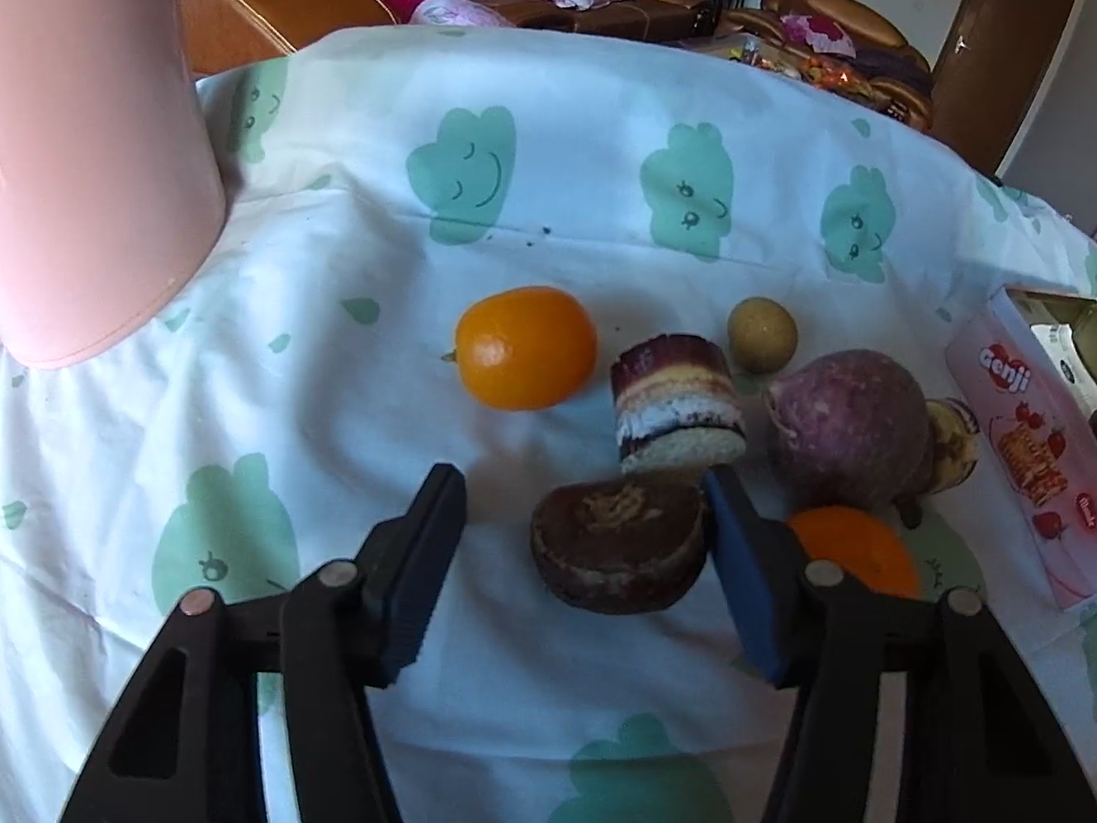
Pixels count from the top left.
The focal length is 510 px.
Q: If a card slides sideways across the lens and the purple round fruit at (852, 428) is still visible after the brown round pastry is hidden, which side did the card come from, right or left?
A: Left.
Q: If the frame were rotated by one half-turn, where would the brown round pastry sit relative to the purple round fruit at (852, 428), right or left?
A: Right.
